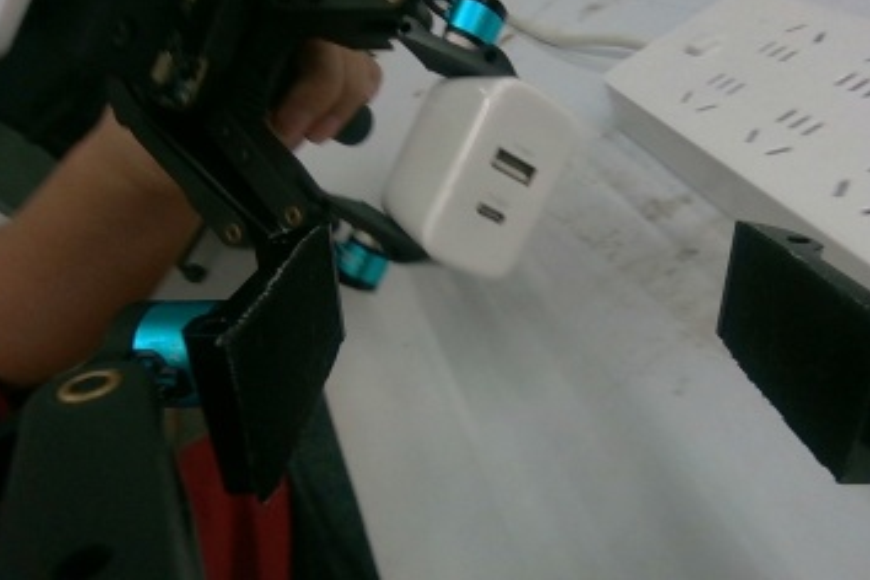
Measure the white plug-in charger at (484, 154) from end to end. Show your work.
Physical span ~ 4.9 cm
Edge pixels: (431, 255), (523, 81)
Span in the image = sqrt((523 - 431)**2 + (255 - 81)**2) = 197 px
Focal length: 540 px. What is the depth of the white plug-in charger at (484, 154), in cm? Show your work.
Depth = focal length * physical span / span in the image = 540 * 4.9 / 197 = 13.4 cm
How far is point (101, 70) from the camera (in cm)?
15.4
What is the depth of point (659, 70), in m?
0.25
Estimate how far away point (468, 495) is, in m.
0.19
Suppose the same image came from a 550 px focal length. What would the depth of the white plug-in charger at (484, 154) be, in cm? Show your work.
Depth = focal length * physical span / span in the image = 550 * 4.9 / 197 = 13.7 cm
